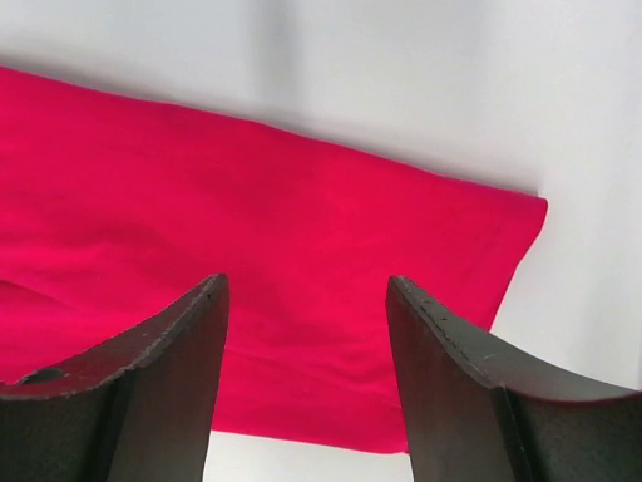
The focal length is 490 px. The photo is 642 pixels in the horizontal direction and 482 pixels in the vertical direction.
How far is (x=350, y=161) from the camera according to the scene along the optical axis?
10.38 inches

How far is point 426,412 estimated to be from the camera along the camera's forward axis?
3.92 inches

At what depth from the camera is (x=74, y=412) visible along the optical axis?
0.054m

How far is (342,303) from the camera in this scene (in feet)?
0.955

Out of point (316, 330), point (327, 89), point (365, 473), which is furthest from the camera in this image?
point (365, 473)

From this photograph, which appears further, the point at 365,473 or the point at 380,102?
the point at 365,473

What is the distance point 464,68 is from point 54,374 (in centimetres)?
24.2

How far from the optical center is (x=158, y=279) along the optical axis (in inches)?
11.30

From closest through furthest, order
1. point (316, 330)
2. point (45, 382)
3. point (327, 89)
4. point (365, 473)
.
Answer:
point (45, 382)
point (327, 89)
point (316, 330)
point (365, 473)

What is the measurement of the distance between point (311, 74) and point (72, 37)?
12.8 cm

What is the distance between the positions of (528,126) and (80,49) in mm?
244

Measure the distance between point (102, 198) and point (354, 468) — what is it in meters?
0.247

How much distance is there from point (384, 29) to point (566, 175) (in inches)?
5.08

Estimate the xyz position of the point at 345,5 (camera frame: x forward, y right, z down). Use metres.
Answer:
(0.246, 0.012, -0.120)

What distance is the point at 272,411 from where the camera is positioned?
12.71 inches

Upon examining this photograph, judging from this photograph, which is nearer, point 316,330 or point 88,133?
point 88,133

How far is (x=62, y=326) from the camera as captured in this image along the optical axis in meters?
0.303

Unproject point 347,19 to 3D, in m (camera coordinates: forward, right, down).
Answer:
(0.248, 0.014, -0.113)

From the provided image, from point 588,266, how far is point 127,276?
274 mm

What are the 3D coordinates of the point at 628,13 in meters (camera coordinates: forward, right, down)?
(0.246, 0.156, -0.115)

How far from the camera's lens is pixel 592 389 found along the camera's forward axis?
0.065 metres

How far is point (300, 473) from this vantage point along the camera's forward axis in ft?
1.149

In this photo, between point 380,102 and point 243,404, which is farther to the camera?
point 243,404
